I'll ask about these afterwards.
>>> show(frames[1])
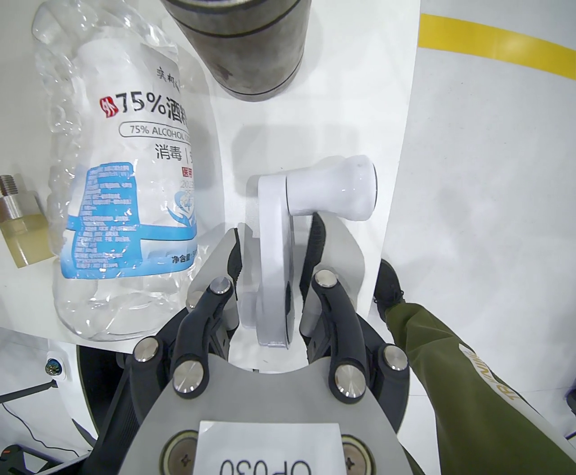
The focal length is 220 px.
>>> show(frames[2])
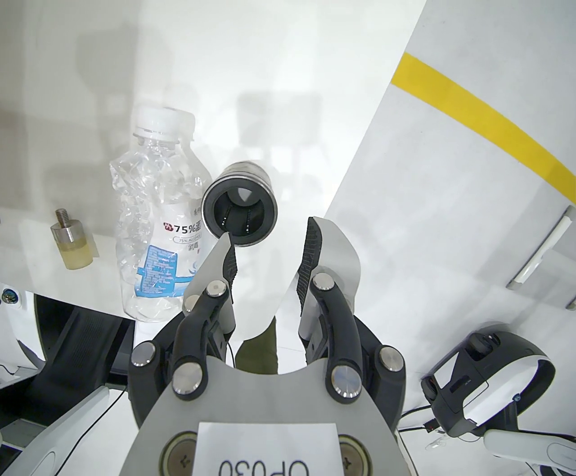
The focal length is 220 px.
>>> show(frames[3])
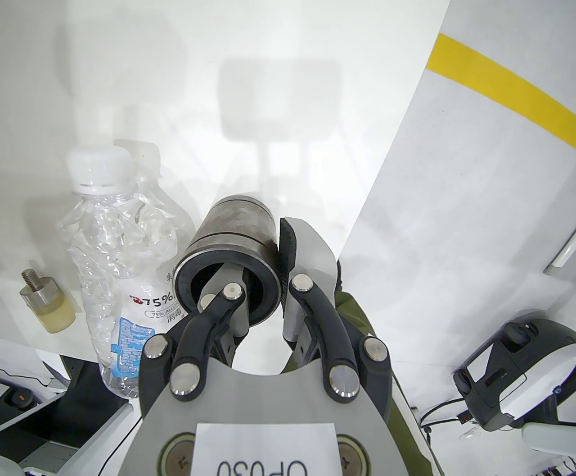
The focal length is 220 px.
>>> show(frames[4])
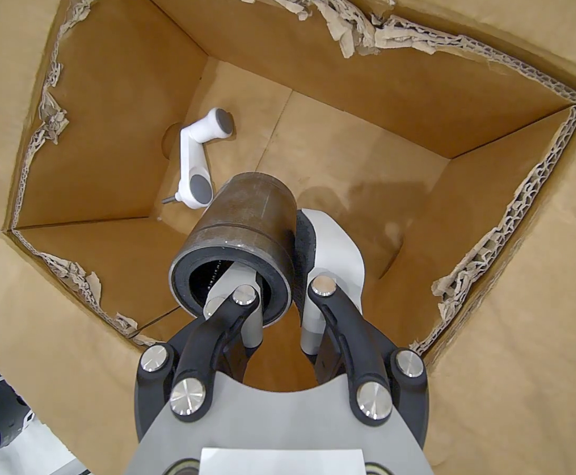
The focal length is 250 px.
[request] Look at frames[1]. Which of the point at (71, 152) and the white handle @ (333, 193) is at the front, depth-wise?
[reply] The white handle @ (333, 193)
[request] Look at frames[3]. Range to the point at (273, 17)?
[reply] 98 mm
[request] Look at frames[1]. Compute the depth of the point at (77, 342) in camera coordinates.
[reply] 172 mm
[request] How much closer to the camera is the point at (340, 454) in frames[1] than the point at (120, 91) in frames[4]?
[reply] 171 mm
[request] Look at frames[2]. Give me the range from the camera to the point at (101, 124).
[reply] 178 mm
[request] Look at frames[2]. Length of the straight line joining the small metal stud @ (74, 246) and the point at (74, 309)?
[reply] 656 mm
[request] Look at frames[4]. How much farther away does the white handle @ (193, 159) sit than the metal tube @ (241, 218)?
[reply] 175 mm
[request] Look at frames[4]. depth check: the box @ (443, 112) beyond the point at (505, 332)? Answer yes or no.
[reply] Yes
